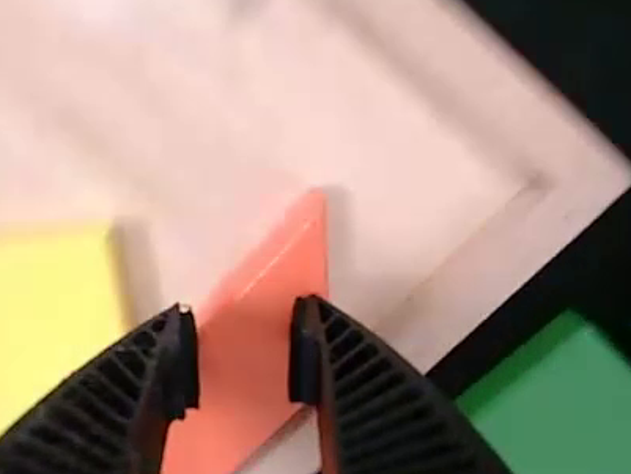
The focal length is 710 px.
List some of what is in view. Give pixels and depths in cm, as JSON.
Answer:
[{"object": "orange triangle", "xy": [257, 292], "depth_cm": 11.9}, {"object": "green square", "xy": [567, 411], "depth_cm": 14.3}]

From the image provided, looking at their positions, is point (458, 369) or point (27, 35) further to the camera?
point (458, 369)

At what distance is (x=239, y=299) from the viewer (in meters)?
0.12

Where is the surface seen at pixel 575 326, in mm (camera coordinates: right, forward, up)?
(48, 138, -17)

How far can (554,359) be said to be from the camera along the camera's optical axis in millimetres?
138

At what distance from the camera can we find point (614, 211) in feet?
0.44

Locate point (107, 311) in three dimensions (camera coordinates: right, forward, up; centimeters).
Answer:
(-3.6, 12.3, -1.3)

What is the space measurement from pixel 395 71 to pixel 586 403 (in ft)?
0.24

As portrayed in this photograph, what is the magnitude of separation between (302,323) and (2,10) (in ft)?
0.22

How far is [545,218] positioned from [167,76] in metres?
0.07

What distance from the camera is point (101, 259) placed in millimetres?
119

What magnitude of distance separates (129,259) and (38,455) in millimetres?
44

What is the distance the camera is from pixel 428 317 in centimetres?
13.4

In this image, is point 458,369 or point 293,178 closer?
point 293,178

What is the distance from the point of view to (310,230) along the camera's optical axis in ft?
0.38

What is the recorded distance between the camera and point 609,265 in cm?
13.9

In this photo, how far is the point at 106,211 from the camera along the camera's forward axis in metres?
0.12

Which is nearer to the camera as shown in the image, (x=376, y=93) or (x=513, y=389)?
(x=376, y=93)
